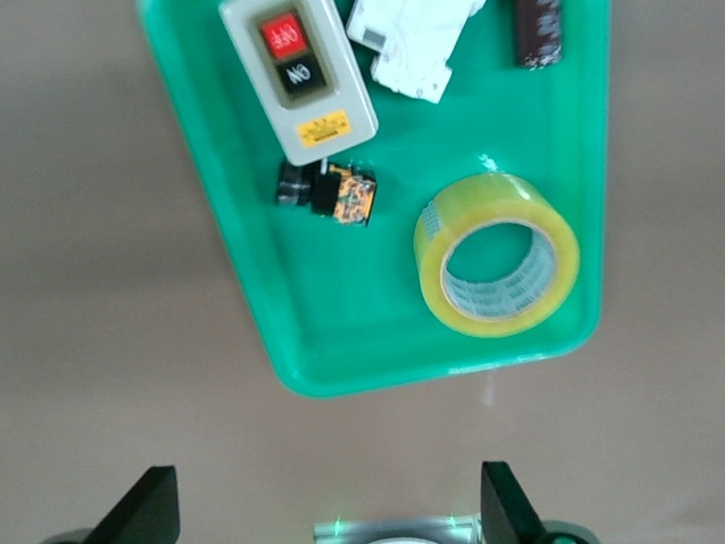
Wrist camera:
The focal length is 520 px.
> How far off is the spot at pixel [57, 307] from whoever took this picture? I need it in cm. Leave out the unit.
41.4
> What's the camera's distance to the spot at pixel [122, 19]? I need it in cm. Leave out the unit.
31.4
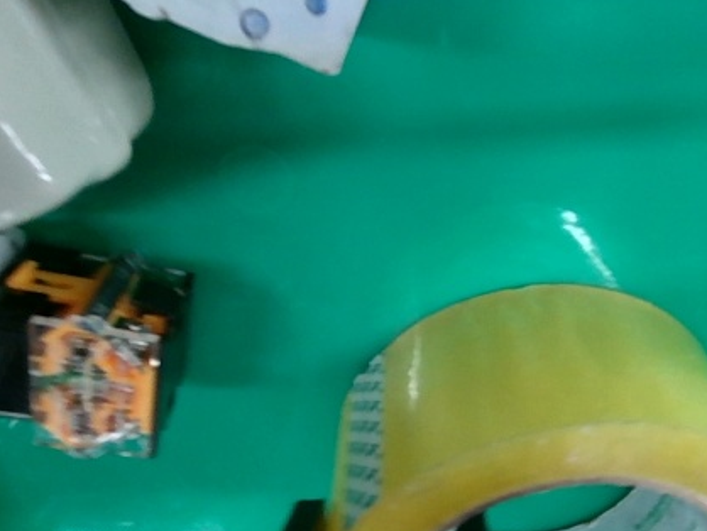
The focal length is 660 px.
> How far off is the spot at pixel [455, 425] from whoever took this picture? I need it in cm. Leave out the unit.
12.5
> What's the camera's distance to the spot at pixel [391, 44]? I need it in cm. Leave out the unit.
12.7
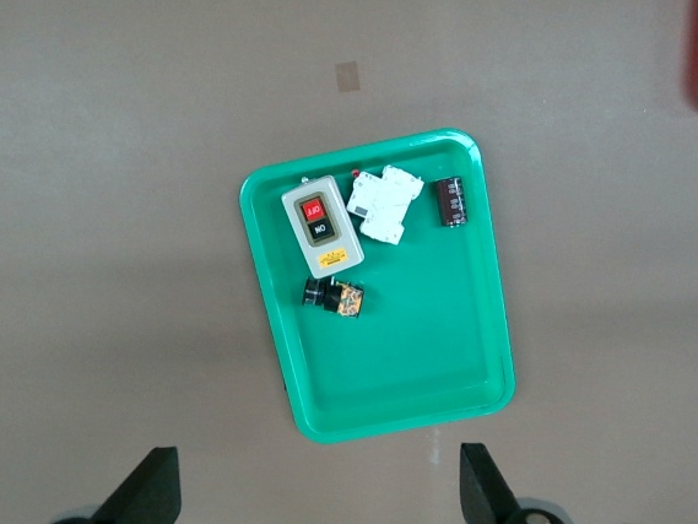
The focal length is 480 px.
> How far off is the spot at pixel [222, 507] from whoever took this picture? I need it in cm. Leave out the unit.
61.9
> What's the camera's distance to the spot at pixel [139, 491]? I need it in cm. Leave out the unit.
12.1
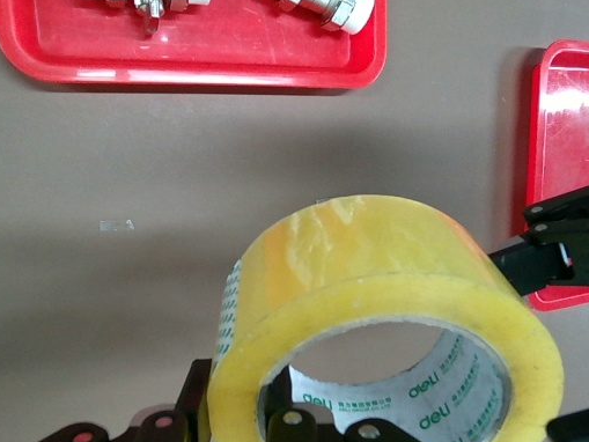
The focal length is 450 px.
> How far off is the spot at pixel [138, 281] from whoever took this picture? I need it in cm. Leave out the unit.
40.3
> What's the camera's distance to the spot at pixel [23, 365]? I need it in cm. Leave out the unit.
37.2
